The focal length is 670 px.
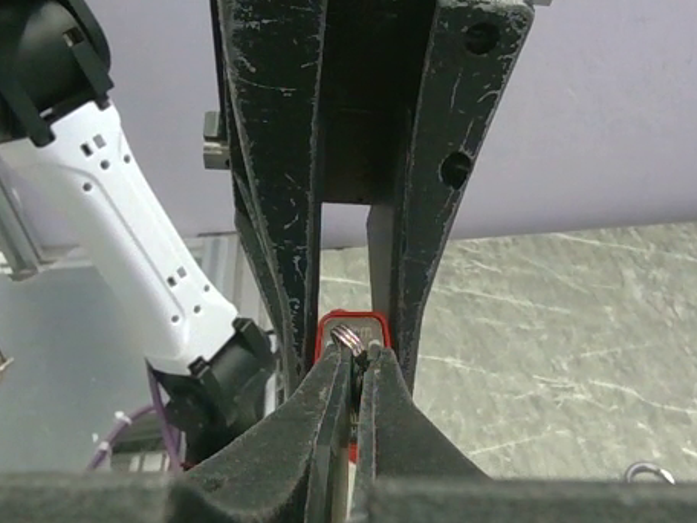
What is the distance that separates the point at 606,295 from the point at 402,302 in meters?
0.631

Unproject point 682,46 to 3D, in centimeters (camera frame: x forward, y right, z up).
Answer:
(69.8, 36.1, 23.1)

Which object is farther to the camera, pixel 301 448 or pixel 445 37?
pixel 445 37

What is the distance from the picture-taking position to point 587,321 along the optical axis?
2.319 ft

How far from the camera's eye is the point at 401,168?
16.2 cm

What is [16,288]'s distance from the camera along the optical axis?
77.7cm

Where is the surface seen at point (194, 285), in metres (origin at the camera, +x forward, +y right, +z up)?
(0.492, -0.111, -0.018)

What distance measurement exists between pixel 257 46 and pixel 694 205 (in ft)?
2.811

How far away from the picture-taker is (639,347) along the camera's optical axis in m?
0.677

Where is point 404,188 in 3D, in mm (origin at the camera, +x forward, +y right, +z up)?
(159, 14, 17)

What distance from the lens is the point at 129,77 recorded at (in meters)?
0.689

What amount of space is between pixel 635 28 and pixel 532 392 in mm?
392

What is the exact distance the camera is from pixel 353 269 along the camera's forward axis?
78.3cm

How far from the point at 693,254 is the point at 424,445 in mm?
803

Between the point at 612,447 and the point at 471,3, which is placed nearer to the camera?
the point at 471,3

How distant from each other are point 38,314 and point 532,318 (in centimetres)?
54.2

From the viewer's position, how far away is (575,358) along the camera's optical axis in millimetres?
672

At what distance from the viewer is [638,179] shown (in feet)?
2.670

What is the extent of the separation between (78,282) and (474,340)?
456 mm

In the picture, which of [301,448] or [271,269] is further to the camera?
[271,269]

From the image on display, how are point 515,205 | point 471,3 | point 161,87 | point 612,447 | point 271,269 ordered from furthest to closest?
1. point 515,205
2. point 161,87
3. point 612,447
4. point 271,269
5. point 471,3

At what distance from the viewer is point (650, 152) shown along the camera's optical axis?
2.580ft

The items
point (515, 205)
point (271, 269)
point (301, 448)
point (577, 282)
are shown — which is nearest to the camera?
point (301, 448)
